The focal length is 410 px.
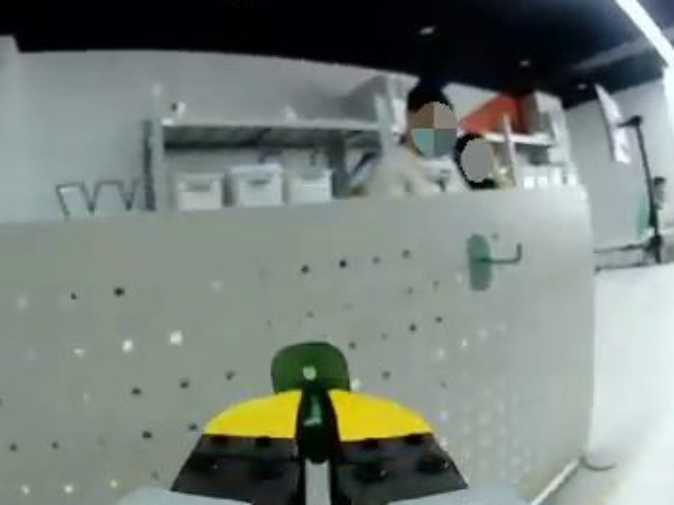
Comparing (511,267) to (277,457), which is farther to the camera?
(511,267)

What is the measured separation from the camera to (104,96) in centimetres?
224.7

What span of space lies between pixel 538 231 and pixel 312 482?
11.87 inches

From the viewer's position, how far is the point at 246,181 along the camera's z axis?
2.171 m

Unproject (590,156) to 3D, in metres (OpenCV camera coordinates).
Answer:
(3.062, -1.040, 4.122)

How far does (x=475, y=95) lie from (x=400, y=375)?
432.9 centimetres

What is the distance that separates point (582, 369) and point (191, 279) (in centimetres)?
46.0

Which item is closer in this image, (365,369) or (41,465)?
(41,465)

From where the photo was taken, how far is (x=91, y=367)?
0.172m

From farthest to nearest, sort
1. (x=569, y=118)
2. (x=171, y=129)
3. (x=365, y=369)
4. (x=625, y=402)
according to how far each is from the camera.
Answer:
(x=569, y=118) > (x=171, y=129) > (x=625, y=402) > (x=365, y=369)

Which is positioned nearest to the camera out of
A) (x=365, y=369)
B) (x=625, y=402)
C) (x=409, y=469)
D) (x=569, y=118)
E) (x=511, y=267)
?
(x=409, y=469)

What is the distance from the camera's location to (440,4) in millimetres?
2635

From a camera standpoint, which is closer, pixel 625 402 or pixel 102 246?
pixel 102 246

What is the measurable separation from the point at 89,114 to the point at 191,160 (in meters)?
0.776

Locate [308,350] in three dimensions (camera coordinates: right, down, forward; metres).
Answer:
(-0.009, 0.031, 0.128)

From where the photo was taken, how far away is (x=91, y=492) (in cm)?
16.4

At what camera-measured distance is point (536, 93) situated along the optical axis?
405.1cm

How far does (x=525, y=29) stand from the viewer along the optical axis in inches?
120.63

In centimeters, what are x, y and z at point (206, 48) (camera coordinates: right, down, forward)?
(-94.8, -147.1, 260.6)

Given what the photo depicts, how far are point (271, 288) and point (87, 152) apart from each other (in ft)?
8.459

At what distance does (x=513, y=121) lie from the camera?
4.196 metres

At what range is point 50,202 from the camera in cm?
205.4

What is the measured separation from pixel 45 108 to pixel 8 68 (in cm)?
41.2
